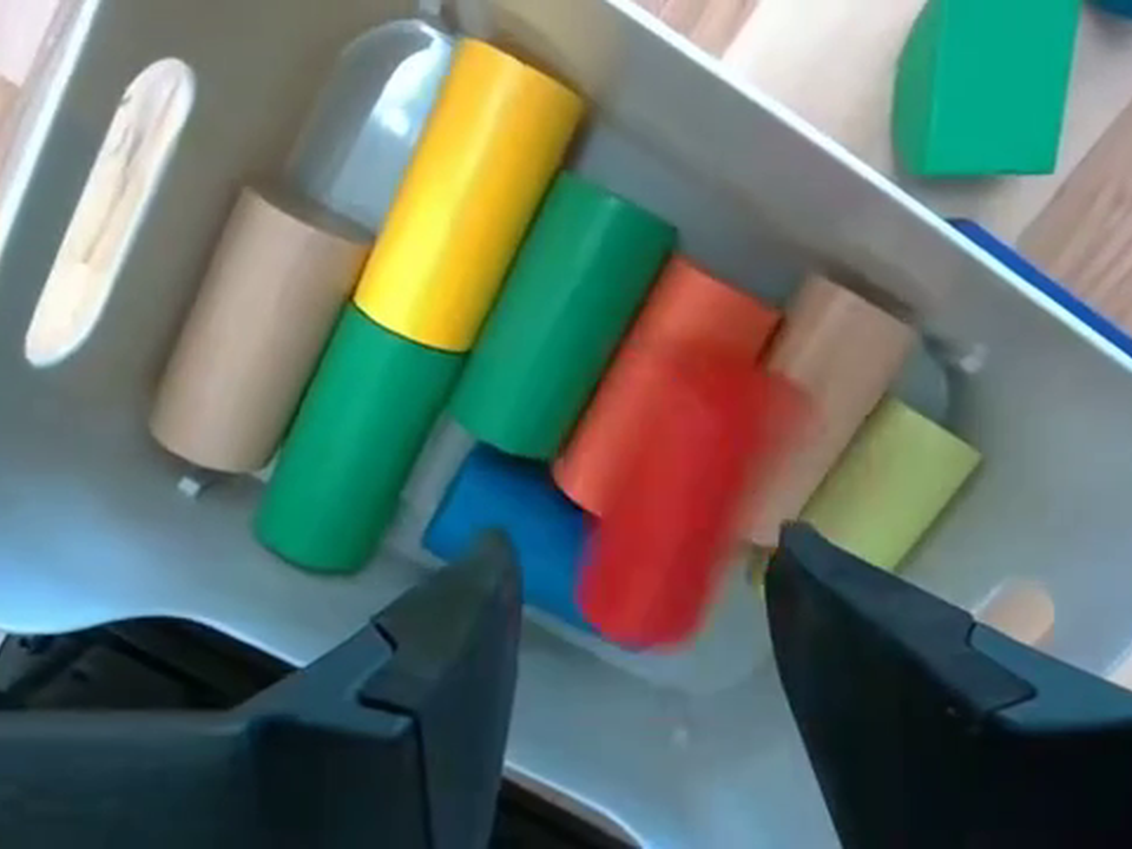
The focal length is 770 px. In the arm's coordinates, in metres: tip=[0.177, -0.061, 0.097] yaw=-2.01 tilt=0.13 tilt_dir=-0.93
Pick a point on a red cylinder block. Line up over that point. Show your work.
Red cylinder block: at (670, 494)
Spot straight below the gripper: (600, 455)
Error right in the picture ≈ 0.014 m
Error up in the picture ≈ -0.006 m
Picture right, in the arm's axes = (cos(yaw), sin(yaw)) = (cos(-2.01), sin(-2.01)) = (-0.425, -0.905)
Picture up, in the arm's axes = (-sin(yaw), cos(yaw)) = (0.905, -0.425)
Move = error right × picture right + error up × picture up = 0.014 × (-0.425, -0.905) + (-0.006) × (0.905, -0.425) = (-0.011, -0.010) m
New position = tip + move = (0.177, -0.061) + (-0.011, -0.010) = (0.166, -0.071) m
Length of the move = √((-0.011)² + (-0.010)²) = 0.015 m
Lined up before moving (within 0.02 m)? 0.015 < 0.02, so yes
